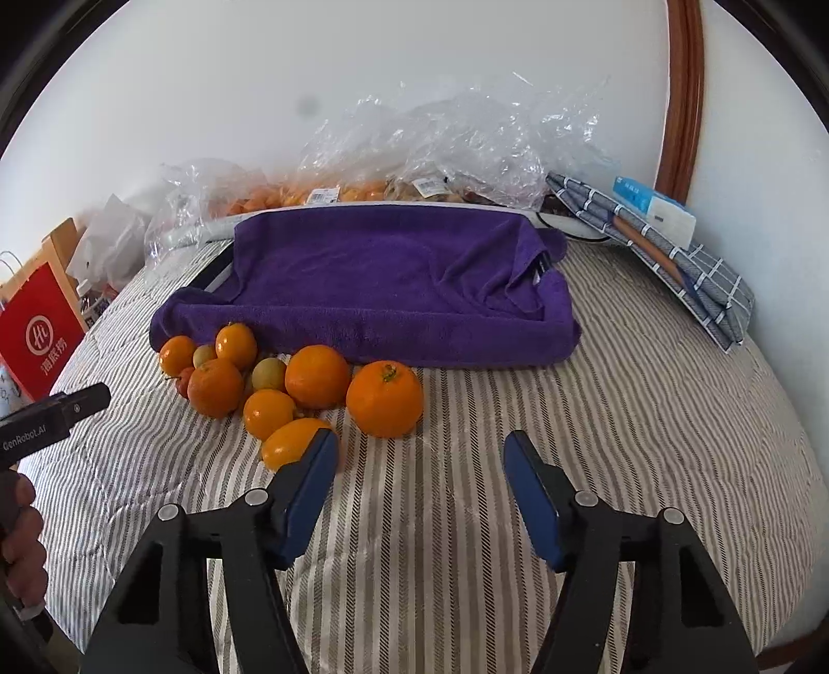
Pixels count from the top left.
nearer to lens (the purple towel / the largest orange near [383, 398]): the largest orange
estimated 3D distance, the purple towel near [383, 280] to the small oval orange near [292, 443]: 179 mm
object width the largest orange near [383, 398]: 42 mm
the blue box vs the checked cloth farther: the blue box
estimated 3D distance, the checked cloth near [689, 280] to the largest orange near [383, 398]: 333 mm
